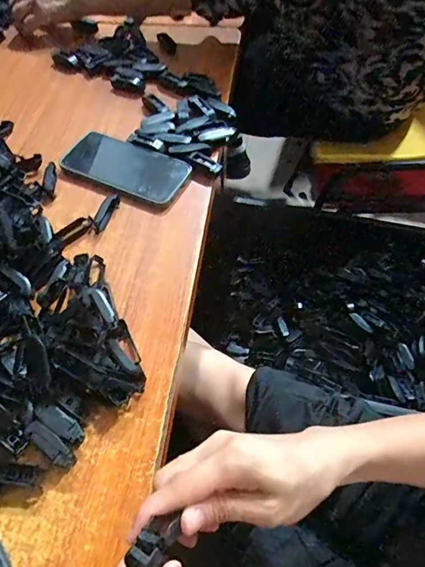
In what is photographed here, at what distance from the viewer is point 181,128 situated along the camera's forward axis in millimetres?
533

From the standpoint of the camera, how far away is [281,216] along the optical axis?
2.958 ft

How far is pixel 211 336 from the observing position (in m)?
0.84

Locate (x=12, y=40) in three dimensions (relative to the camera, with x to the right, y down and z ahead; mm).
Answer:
(-364, -442, 708)

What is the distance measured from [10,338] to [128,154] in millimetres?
285

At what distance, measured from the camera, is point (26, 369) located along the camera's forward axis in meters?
0.35

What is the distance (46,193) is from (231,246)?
484mm

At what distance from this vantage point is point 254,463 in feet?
0.76

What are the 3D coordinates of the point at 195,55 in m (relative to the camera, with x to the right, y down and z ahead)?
(-0.031, -0.431, 0.734)

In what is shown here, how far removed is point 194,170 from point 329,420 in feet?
1.11

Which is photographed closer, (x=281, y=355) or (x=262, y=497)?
(x=262, y=497)

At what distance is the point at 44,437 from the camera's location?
32.4 centimetres

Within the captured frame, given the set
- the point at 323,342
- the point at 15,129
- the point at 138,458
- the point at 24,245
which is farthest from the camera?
the point at 323,342

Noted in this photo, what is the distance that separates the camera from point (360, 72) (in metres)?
0.67

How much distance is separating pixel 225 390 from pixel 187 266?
16.0 cm

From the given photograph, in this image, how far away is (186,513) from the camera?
8.81 inches

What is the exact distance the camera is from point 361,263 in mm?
856

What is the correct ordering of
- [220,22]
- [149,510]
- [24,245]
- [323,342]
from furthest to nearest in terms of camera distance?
1. [323,342]
2. [220,22]
3. [24,245]
4. [149,510]

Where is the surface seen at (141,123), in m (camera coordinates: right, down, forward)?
(-0.101, -0.226, 0.548)

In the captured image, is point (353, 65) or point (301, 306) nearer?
point (353, 65)

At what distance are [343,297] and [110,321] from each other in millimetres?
577

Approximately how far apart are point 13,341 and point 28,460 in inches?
4.12

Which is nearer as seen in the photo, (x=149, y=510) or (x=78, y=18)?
(x=149, y=510)
